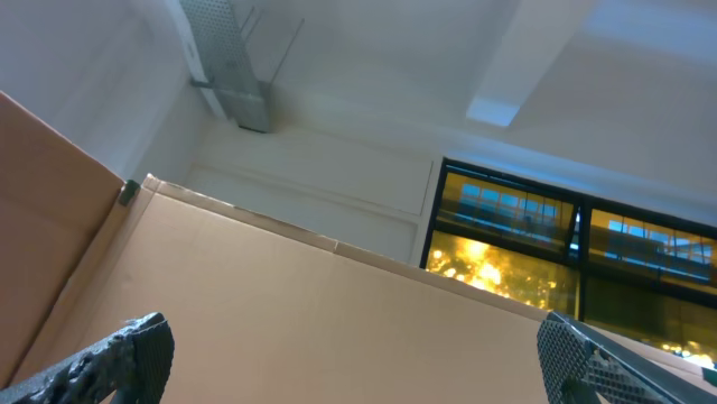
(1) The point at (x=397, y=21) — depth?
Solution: 2173 mm
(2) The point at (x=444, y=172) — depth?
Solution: 2796 mm
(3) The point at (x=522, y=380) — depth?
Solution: 831 mm
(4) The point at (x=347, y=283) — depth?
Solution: 877 mm
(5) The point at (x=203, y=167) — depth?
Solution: 2675 mm
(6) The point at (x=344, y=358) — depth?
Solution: 816 mm
